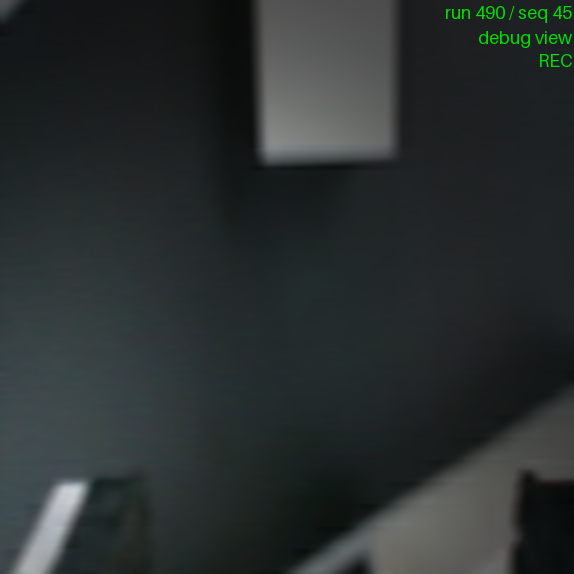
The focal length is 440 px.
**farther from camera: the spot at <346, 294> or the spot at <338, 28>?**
spot at <346, 294>

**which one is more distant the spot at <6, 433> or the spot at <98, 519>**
spot at <6, 433>

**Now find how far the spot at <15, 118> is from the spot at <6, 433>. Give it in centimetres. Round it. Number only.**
5

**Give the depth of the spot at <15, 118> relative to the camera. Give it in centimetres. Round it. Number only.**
12

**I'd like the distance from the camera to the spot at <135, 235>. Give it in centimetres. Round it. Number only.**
13

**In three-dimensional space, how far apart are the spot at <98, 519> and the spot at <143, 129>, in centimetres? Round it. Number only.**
7

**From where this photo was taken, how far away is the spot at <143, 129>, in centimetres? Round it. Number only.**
12

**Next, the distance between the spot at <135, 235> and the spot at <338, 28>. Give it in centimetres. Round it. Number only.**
7

